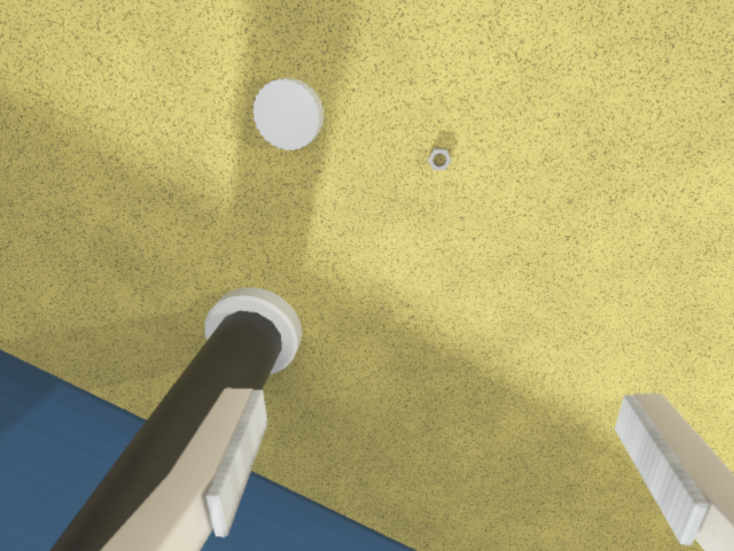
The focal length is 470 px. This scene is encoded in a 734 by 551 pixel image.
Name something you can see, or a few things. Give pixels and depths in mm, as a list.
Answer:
- cap [288,113]: 361 mm
- nut [442,165]: 373 mm

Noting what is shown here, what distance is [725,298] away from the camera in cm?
39.6

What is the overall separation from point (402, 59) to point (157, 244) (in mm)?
271

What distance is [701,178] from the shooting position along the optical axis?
1.173ft

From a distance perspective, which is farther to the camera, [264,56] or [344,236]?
[344,236]

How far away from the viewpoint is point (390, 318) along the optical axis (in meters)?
0.447

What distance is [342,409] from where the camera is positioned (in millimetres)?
503

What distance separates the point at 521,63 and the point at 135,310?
1.357 feet

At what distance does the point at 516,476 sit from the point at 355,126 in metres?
0.410

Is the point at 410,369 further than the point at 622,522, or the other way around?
the point at 622,522

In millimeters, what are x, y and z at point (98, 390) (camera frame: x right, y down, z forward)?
(-295, 127, 532)

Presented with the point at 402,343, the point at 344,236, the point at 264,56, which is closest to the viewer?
the point at 264,56

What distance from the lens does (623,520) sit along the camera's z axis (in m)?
0.525

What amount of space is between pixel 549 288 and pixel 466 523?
32.5cm

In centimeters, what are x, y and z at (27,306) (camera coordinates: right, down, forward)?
(-34.1, 3.1, 49.3)

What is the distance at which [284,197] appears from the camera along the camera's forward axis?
1.339 feet

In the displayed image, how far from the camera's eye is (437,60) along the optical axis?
0.347 metres

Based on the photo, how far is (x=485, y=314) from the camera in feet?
1.418
